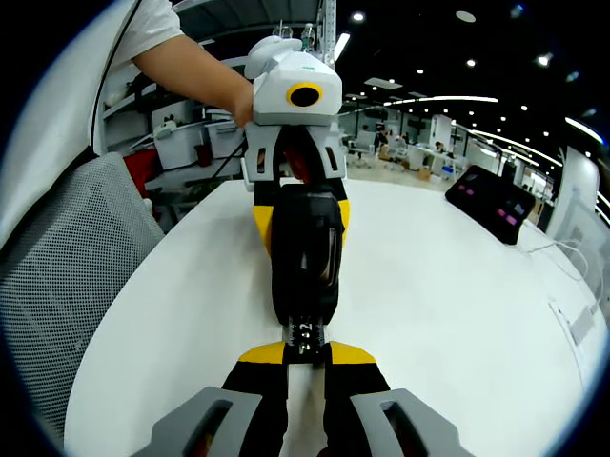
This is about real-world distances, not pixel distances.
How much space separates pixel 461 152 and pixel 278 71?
6.04 meters

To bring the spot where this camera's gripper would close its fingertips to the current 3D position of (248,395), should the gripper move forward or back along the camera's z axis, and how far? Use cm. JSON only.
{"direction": "back", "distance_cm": 7.5}

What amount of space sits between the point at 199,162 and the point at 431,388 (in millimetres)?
1372

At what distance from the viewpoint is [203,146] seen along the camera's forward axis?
3.292 ft

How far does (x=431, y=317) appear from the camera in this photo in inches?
6.07

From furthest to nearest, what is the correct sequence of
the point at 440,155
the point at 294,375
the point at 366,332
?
the point at 440,155, the point at 366,332, the point at 294,375

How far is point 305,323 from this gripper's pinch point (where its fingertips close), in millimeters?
11

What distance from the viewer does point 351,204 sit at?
0.37 meters

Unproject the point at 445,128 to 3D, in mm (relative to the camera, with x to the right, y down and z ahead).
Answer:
(3659, -3030, 3800)

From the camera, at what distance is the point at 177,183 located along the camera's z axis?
3.367 ft

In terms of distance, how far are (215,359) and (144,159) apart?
1.47 meters

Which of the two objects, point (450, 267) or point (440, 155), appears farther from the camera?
point (440, 155)

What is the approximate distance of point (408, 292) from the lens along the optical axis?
0.601 feet

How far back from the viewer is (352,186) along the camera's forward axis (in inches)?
18.98

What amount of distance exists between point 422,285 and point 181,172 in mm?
1322

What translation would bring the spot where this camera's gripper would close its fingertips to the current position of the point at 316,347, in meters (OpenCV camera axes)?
(0.002, 0.005, -0.012)

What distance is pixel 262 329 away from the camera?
0.477 feet

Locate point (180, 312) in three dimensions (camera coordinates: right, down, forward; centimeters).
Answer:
(-11.5, 6.4, 14.8)

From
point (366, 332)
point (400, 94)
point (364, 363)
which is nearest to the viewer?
point (364, 363)

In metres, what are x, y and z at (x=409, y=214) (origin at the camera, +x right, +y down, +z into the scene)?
(0.194, -0.052, 0.350)

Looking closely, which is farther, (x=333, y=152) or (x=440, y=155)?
(x=440, y=155)

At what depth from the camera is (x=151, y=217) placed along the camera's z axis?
241mm

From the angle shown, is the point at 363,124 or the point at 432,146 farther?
the point at 363,124

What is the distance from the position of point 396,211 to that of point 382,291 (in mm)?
224

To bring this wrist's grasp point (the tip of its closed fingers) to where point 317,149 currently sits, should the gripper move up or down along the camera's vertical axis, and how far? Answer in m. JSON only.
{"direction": "up", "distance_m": 0.153}

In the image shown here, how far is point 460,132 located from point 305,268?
6210 mm

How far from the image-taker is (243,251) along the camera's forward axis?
232mm
